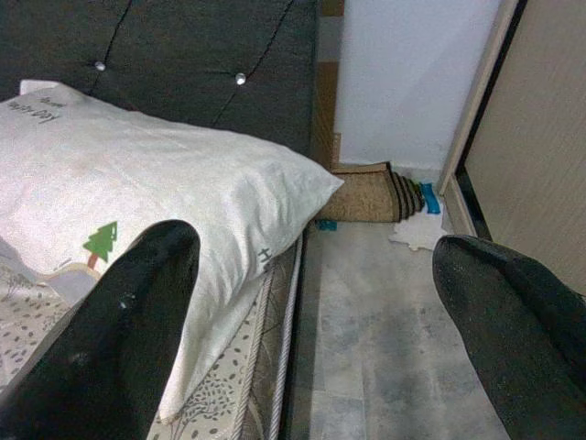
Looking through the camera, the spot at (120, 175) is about 475 mm away.
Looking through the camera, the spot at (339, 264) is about 1073 mm away.
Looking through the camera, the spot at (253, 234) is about 489 mm away.
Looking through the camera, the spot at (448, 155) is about 1220 mm away.
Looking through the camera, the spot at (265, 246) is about 505 mm away.
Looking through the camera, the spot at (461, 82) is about 1078 mm away.
